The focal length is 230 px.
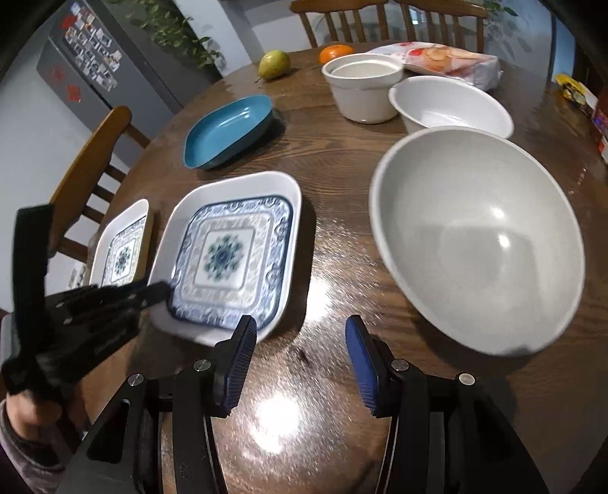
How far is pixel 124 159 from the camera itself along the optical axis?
1261 mm

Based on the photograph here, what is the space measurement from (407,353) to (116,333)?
0.18 m

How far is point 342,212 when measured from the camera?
18.1 centimetres

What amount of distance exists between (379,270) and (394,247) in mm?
46

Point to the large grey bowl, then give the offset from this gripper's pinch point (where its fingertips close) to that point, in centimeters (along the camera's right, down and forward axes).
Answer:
(483,236), offset (12.9, -5.4, 0.2)

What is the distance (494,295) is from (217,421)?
8.60 inches

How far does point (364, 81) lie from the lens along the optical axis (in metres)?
0.16

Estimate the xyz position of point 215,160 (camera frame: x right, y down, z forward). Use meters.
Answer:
(-0.097, -0.112, 0.234)

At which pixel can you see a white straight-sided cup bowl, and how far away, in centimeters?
(364, 86), 16.5 centimeters

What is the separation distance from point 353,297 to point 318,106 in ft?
0.81

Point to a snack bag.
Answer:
(440, 57)

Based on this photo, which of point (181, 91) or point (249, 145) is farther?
point (181, 91)

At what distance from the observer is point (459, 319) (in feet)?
0.34

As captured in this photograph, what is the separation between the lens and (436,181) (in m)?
0.13

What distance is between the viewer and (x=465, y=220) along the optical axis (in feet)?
0.45

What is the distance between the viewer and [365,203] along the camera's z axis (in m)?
0.18

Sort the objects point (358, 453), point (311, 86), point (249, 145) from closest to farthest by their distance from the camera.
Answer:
point (358, 453) → point (249, 145) → point (311, 86)

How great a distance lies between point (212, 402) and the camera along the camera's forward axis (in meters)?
0.06

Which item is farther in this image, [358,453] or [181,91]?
[181,91]

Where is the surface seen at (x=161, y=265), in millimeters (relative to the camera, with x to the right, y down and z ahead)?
(-136, 5, 199)
